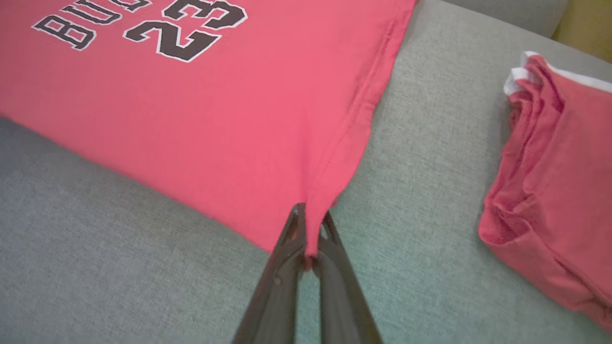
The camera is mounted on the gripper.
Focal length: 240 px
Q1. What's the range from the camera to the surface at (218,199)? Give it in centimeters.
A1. That's 14.3 cm.

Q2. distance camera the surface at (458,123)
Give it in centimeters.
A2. That's 17.9 cm.

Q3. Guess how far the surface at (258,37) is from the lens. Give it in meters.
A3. Somewhere near 0.194 m.

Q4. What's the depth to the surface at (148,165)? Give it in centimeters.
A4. Approximately 14.9 cm.

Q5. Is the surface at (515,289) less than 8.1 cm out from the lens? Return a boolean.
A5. false

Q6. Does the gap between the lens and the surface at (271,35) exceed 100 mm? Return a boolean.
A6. true

